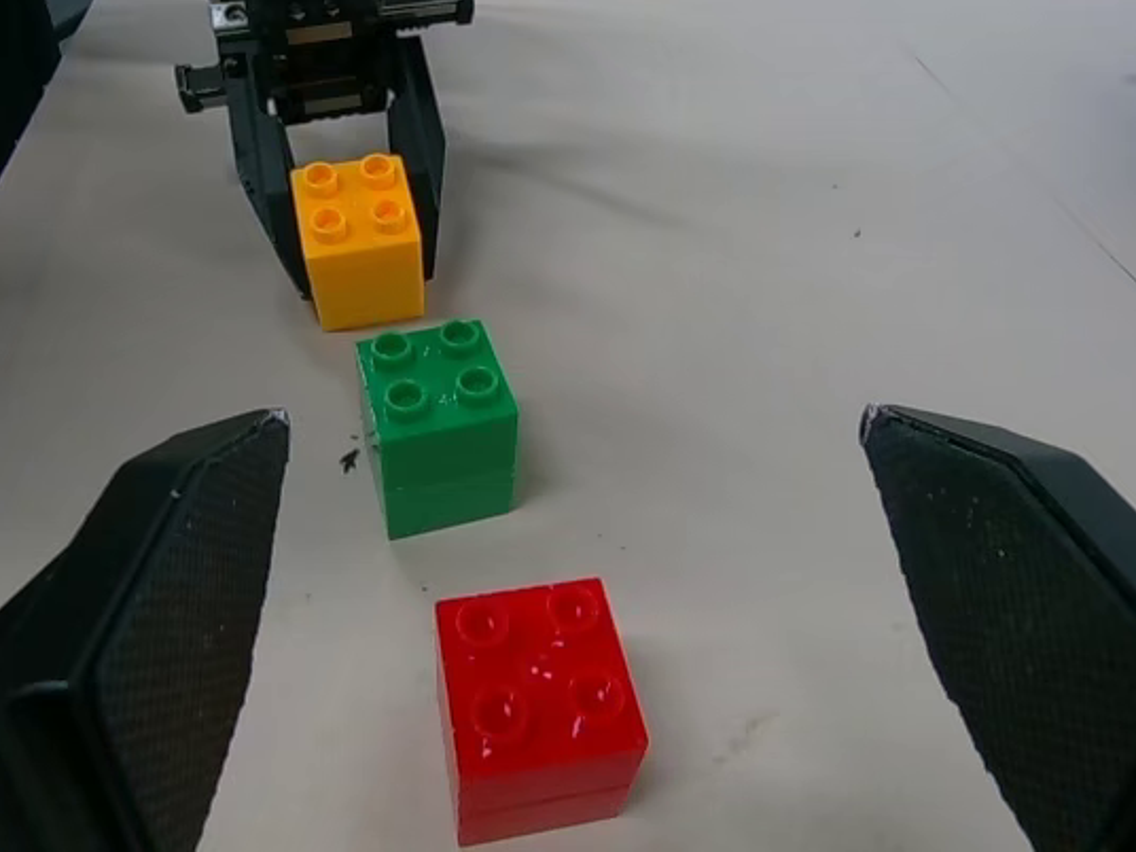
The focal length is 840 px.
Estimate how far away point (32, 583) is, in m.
0.063
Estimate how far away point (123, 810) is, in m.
0.061
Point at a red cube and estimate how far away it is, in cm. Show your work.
Position in the image: (541, 704)
Edge pixels: (449, 723), (636, 697)
Apparent size = sqrt((636 - 449)^2 + (723 - 697)^2) = 189 px
Physical size ≈ 3.1 cm
Depth = focal length * physical size / apparent size = 840 * 3.1 / 189 = 13.8 cm
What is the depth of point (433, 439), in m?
0.175
